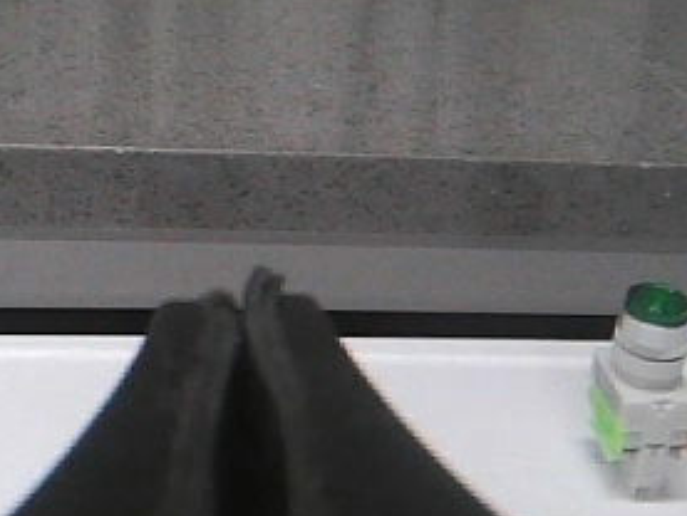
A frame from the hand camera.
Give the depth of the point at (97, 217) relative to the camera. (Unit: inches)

20.8 inches.

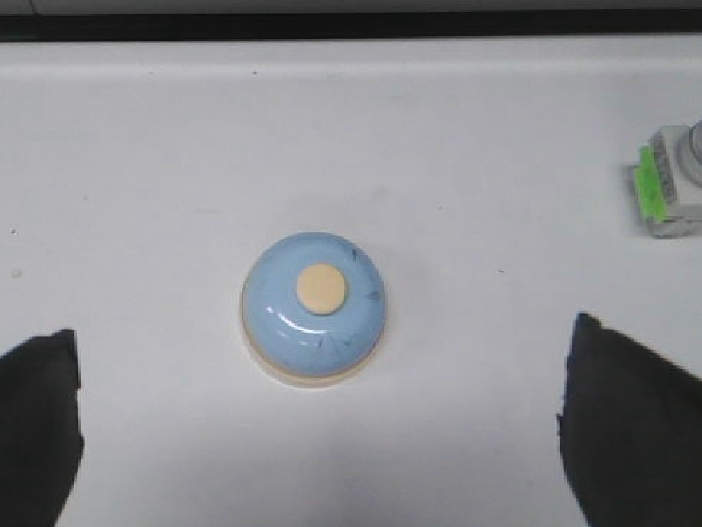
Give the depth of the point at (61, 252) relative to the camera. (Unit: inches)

12.1 inches.

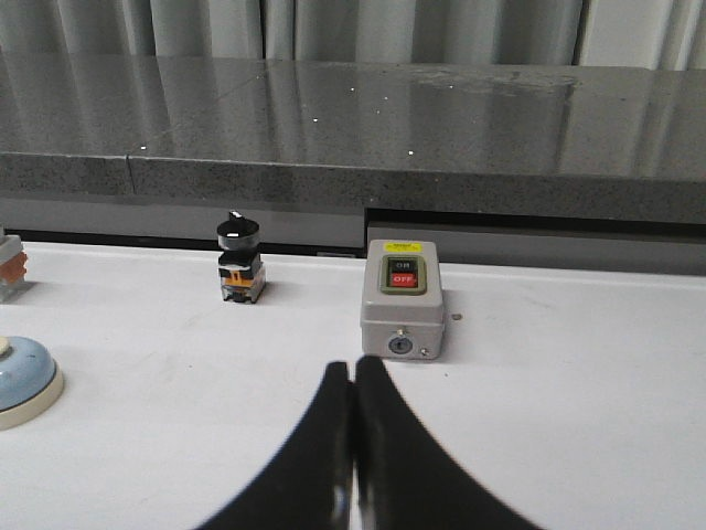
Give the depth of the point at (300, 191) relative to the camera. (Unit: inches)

19.8 inches.

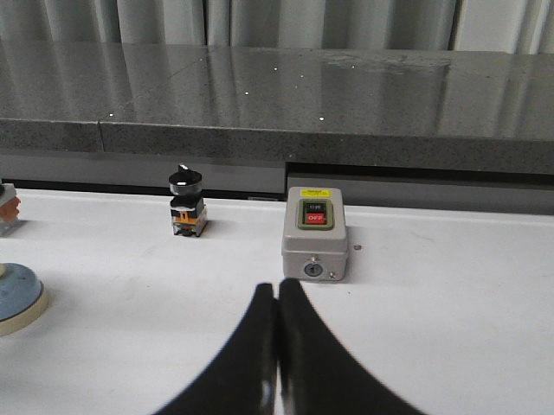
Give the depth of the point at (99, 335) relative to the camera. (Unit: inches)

13.5 inches.

